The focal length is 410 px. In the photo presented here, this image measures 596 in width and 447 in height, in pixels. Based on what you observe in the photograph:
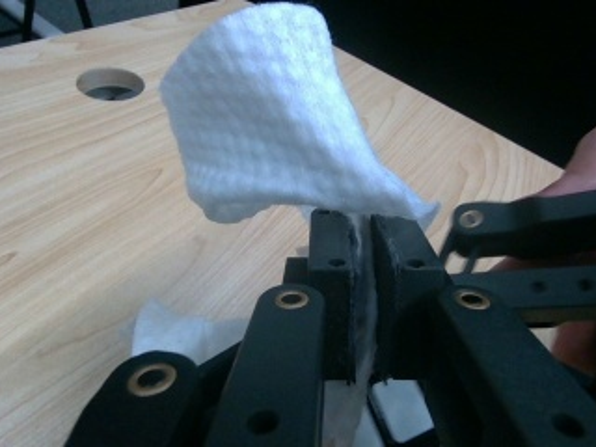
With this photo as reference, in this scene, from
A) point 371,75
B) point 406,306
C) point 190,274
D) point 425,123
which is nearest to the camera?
point 406,306

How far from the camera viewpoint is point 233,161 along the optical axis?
10.3 cm

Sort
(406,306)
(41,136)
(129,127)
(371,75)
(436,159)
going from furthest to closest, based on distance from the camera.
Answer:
1. (371,75)
2. (436,159)
3. (129,127)
4. (41,136)
5. (406,306)

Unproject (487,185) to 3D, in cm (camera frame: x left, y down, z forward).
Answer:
(-16.7, -3.4, 34.7)

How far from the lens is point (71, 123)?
0.29 metres

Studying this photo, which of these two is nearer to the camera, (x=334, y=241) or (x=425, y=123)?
(x=334, y=241)

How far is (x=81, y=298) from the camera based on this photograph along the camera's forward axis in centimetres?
20.8

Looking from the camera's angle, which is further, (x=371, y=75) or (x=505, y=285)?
(x=371, y=75)

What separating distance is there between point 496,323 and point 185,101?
0.08 meters

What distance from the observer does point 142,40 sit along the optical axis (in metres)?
0.39

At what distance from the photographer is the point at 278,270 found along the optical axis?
242 mm

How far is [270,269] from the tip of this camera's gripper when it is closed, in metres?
0.14

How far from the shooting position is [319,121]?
92mm

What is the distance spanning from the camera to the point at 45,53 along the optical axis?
345 mm

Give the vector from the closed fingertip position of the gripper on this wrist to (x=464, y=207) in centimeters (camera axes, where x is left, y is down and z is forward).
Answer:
(-2.9, -1.2, -0.5)

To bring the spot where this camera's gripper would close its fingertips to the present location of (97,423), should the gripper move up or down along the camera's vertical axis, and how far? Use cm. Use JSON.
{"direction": "down", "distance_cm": 1.7}

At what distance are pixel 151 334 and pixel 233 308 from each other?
1.68 inches

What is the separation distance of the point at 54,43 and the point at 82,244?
0.23m

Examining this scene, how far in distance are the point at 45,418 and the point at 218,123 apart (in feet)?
0.50

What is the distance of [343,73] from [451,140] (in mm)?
137

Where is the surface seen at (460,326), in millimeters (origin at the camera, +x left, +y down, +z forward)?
(-25, 16, 61)

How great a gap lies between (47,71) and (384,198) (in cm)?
33.9

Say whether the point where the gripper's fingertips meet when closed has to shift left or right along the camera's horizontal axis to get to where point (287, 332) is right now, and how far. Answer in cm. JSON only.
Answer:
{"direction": "left", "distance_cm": 1.8}

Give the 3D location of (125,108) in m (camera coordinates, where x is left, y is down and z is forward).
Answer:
(0.131, -0.088, 0.316)

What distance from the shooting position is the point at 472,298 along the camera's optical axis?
0.230 feet

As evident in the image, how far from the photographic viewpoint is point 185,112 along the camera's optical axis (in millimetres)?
103

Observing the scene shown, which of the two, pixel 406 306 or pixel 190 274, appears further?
pixel 190 274
